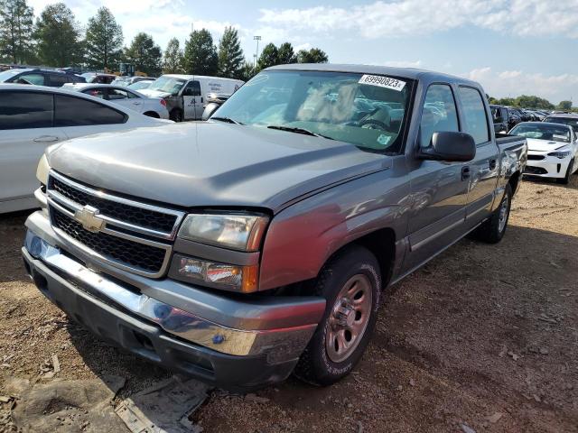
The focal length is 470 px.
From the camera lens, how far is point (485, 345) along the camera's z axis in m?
3.47

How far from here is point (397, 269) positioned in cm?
317

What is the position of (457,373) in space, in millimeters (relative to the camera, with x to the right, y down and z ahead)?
(1096, 1019, 3066)

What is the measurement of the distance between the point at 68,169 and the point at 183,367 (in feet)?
4.05

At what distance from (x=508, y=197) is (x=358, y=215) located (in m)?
4.37

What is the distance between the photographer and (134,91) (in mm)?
13227

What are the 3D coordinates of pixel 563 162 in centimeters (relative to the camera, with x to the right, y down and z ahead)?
(665, -130, 1144)

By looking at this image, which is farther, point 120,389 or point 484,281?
point 484,281

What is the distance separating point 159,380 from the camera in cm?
267

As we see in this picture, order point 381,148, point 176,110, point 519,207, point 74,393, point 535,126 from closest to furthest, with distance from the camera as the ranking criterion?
1. point 74,393
2. point 381,148
3. point 519,207
4. point 535,126
5. point 176,110

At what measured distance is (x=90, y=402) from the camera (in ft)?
8.02

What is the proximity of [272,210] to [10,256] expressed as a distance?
3340mm

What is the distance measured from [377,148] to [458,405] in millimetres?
1628

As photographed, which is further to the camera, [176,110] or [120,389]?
[176,110]

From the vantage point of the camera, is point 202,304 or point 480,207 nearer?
point 202,304

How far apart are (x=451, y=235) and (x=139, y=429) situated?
2939 mm

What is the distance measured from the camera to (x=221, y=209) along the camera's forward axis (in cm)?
202

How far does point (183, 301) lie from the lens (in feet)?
6.55

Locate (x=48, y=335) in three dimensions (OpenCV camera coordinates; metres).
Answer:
(-1.53, 0.76, 3.00)

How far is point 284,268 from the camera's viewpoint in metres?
2.07

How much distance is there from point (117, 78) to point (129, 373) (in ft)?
102

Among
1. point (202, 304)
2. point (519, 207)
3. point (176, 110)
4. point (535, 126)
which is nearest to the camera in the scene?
point (202, 304)

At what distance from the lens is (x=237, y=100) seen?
3.91 meters
